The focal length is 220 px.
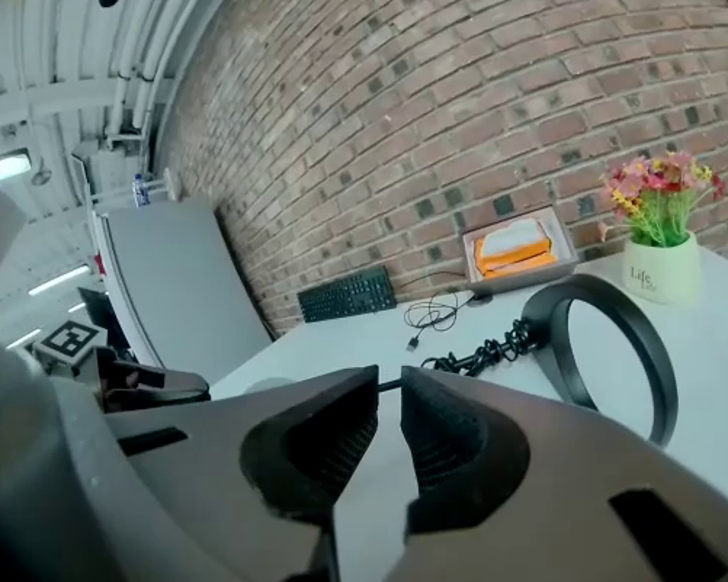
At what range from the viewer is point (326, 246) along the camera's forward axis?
0.712 metres

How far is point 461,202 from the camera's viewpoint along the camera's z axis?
43.9cm

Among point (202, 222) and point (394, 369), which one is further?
point (202, 222)

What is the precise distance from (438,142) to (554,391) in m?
0.500

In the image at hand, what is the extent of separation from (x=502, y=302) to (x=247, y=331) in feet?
3.404

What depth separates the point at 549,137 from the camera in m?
0.279

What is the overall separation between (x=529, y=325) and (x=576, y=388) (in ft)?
0.266

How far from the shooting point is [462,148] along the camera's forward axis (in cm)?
38.5

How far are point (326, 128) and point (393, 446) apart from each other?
72.0cm

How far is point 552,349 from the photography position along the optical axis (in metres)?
0.160

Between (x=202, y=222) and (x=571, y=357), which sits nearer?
(x=571, y=357)

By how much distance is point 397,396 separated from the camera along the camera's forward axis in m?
0.293

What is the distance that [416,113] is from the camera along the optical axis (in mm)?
398

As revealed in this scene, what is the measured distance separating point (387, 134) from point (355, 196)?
18.9cm

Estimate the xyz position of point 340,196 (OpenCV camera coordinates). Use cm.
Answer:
(-7.2, -27.3, 60.3)

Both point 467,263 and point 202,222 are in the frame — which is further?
point 202,222

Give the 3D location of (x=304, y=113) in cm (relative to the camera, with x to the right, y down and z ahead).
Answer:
(-19.7, -53.3, 54.1)

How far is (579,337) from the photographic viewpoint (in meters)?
0.206

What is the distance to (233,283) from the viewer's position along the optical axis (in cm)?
97.9

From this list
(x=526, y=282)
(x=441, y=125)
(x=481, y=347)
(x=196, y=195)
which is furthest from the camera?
(x=196, y=195)

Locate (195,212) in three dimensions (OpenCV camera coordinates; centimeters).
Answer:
(-79.5, -33.9, 86.5)

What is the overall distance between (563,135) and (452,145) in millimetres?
237

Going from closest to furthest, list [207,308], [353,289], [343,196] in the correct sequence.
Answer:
[343,196] → [353,289] → [207,308]
